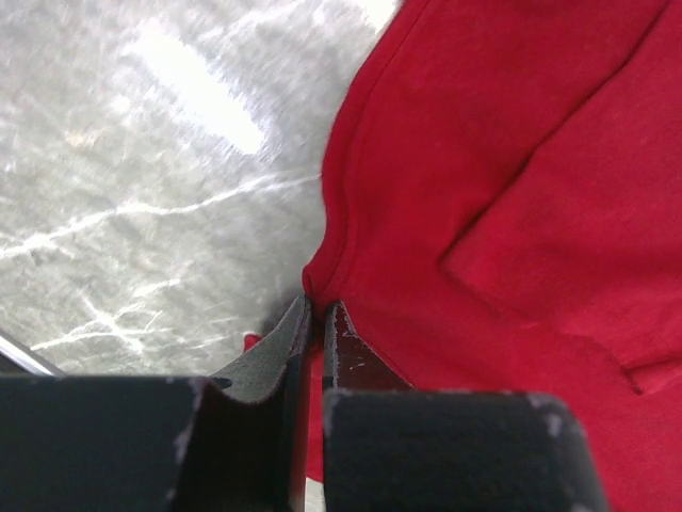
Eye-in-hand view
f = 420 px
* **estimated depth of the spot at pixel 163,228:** 207 millimeters
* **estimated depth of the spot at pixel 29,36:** 168 millimeters
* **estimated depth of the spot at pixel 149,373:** 251 millimeters
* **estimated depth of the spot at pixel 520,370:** 238 millimeters
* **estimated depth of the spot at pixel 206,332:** 237 millimeters
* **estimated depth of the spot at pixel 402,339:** 227 millimeters
